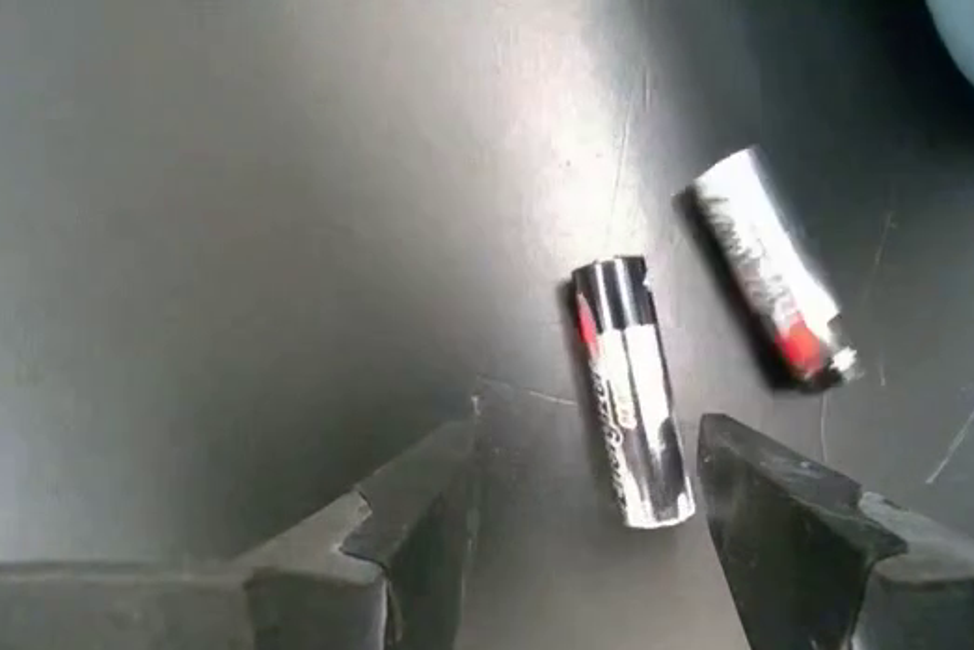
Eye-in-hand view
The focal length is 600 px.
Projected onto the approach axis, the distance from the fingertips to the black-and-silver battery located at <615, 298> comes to 1 centimeter.
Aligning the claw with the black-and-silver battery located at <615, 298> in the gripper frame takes 1 centimeter right and 2 centimeters up.
